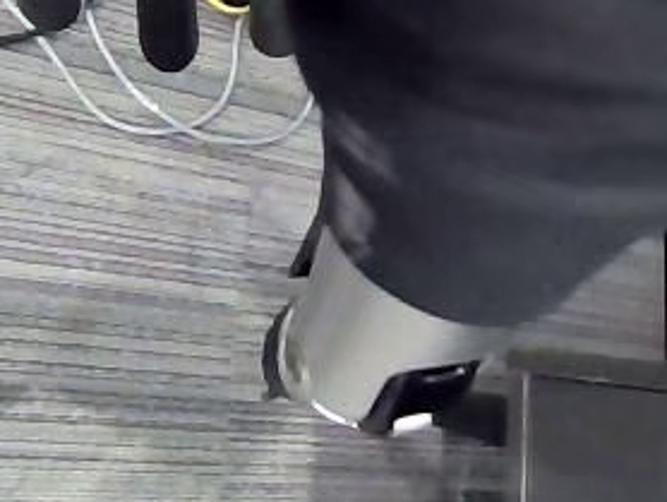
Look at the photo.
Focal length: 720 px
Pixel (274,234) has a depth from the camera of 26.3 in.
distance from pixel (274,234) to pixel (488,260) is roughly 23.0 in
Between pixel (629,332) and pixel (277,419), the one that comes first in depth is pixel (277,419).
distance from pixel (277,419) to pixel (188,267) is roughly 6.2 in
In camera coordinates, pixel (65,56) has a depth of 22.2 in.
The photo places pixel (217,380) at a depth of 24.8 in.
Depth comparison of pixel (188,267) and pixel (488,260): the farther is pixel (188,267).
